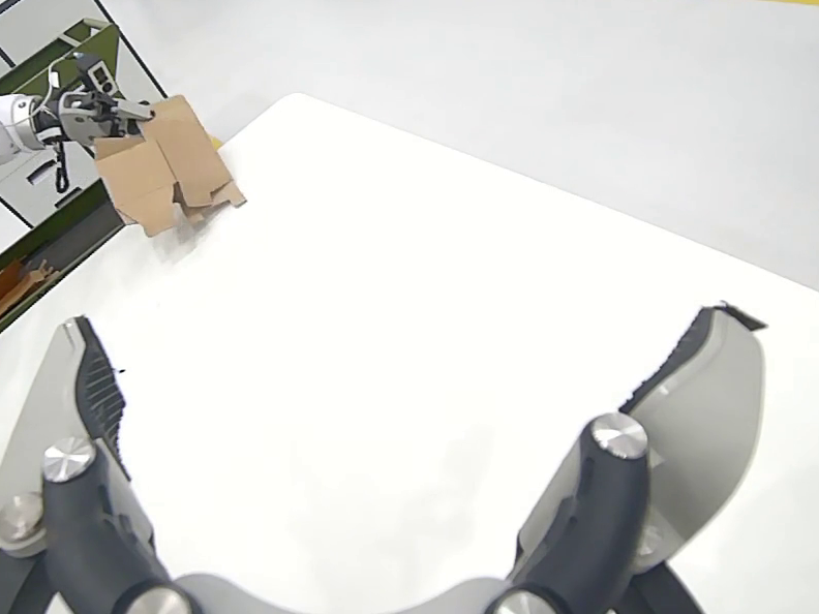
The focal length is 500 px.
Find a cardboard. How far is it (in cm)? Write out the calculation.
Position in the image: (160, 170)
Edge pixels: (113, 200), (215, 145)
Size in pixels = √((215 - 113)² + (200 - 145)²) = 116 px
Actual size ≈ 14.7 cm
Depth = focal length · actual size / size in pixels = 500 · 14.7 / 116 = 63.4 cm
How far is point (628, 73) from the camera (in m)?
1.39
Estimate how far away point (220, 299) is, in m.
0.52
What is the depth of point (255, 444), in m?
0.39
